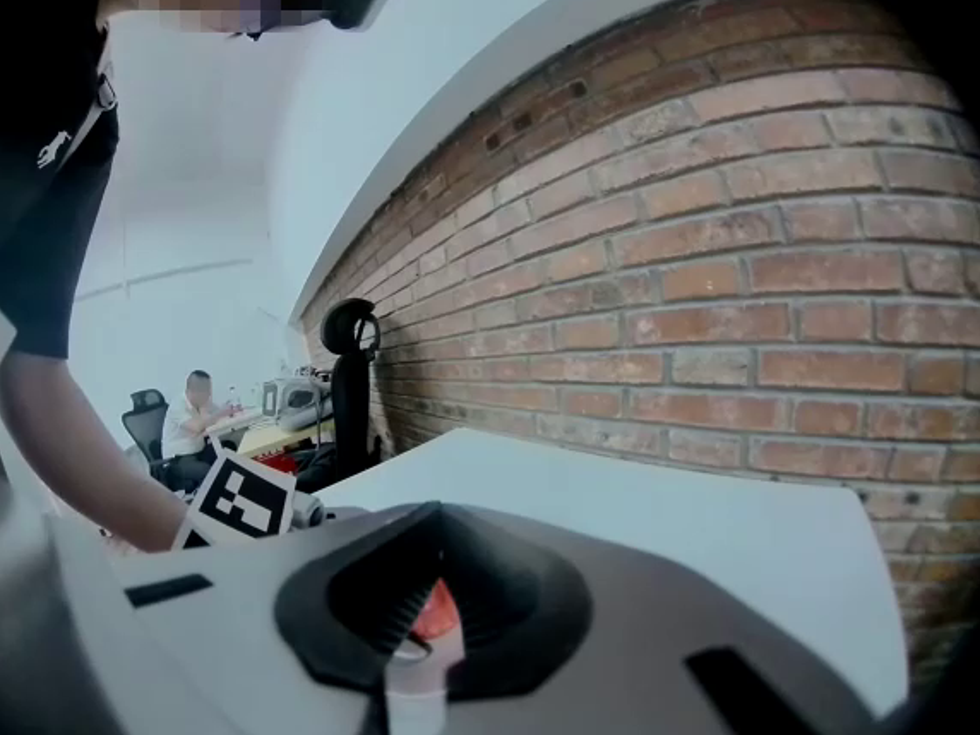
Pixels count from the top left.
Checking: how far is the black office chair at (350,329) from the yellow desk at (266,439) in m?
That's roughly 0.724 metres.
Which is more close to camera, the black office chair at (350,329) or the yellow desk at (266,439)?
That's the black office chair.
